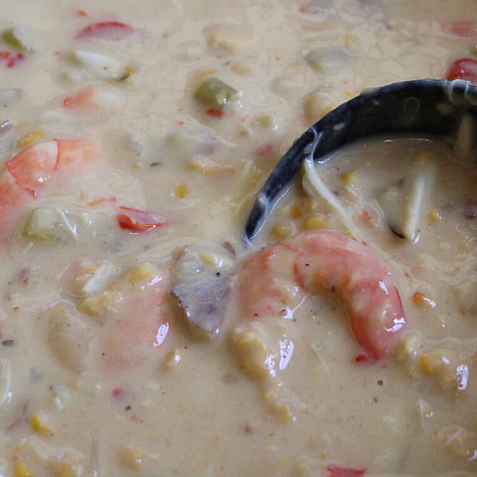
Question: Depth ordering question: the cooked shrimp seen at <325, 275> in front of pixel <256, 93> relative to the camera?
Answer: yes

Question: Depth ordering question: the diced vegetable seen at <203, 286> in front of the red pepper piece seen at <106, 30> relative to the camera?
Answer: yes

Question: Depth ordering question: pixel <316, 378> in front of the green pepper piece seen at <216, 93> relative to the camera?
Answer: yes

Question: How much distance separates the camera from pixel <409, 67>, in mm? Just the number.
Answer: 349

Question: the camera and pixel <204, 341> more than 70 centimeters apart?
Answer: no

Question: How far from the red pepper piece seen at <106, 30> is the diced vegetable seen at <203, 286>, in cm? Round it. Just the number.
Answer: 12

